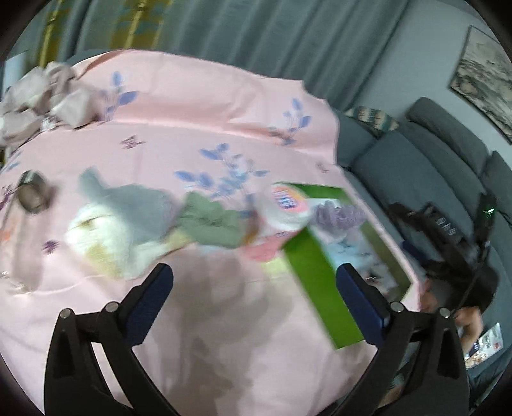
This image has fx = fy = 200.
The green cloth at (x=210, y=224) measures 5.9 centimetres across.
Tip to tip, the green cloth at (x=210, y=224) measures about 9.3 centimetres.
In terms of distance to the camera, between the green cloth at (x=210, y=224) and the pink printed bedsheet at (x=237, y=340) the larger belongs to the green cloth.
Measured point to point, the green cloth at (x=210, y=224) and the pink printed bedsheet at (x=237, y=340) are 15.0 centimetres apart.
